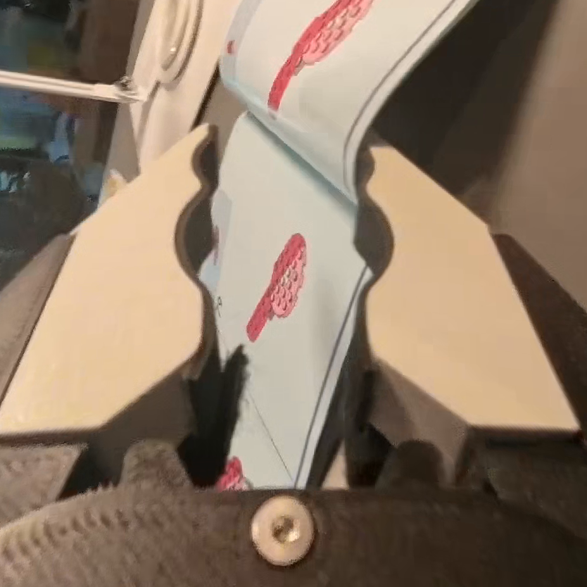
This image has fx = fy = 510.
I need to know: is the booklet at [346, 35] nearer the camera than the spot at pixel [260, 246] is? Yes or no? yes
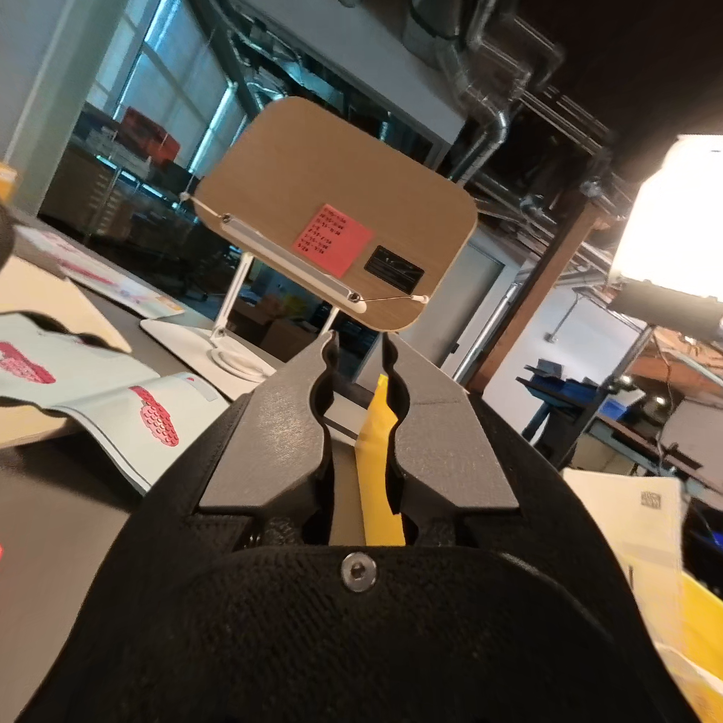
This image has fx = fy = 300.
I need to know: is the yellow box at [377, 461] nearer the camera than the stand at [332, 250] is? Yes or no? yes
